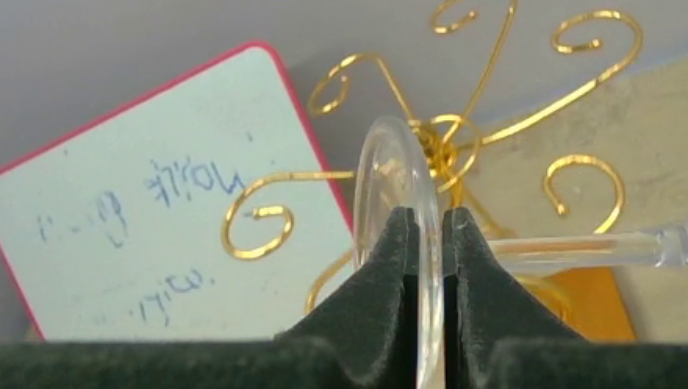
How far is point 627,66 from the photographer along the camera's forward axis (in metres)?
0.757

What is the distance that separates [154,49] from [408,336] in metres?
0.756

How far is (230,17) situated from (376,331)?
70.5cm

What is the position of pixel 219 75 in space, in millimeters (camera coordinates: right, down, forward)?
(-123, -121, 706)

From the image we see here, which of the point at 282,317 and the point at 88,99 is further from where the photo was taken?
the point at 88,99

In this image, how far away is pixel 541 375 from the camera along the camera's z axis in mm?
33

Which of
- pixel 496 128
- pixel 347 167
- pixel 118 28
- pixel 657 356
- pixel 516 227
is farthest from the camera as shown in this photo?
pixel 347 167

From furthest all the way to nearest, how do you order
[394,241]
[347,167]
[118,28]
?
1. [347,167]
2. [118,28]
3. [394,241]

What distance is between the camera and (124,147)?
2.497ft

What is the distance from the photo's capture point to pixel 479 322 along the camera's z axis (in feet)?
0.272

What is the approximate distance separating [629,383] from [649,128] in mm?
738

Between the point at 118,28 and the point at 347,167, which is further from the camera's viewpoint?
the point at 347,167

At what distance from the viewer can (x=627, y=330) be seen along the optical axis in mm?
557

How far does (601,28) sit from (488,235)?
265mm

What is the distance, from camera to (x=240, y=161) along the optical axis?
0.719 m

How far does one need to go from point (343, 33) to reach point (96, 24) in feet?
0.869

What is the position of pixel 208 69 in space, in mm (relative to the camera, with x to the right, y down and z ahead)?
(-135, -128, 708)

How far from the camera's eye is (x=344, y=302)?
93mm

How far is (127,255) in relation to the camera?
2.594 feet

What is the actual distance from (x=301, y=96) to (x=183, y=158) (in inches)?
6.41

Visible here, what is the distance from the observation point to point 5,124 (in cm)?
89.6

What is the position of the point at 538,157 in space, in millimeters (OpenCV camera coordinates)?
(223, -42, 754)
